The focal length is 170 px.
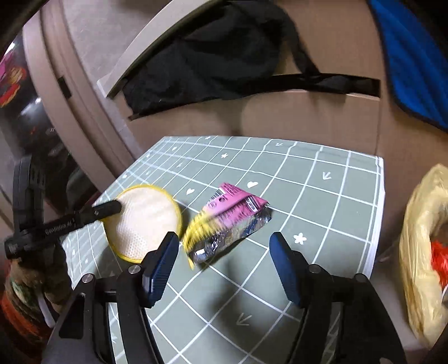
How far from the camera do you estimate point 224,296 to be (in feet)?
0.482

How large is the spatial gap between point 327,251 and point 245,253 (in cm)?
8.7

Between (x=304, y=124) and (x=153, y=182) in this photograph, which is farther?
(x=153, y=182)

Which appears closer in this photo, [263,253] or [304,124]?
[263,253]

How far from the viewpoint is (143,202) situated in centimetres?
22.1

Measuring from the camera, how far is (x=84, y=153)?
623 millimetres

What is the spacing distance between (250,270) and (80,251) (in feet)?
1.278

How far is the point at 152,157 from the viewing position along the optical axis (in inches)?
18.53

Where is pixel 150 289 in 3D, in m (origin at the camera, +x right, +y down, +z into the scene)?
(-0.033, 0.046, 0.064)

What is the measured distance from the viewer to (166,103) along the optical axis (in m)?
0.412

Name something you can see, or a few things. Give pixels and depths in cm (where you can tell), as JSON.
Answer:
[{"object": "wrapper", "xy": [229, 221], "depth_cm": 17.0}, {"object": "yellow plastic bag", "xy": [420, 252]}]

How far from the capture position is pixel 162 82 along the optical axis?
0.349 meters

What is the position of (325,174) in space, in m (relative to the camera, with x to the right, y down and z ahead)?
(0.139, -0.021, 0.205)

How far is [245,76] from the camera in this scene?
9.29 inches

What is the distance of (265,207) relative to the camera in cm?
20.2

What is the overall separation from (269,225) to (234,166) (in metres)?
0.134

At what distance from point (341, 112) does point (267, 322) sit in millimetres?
279

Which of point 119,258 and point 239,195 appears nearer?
point 239,195
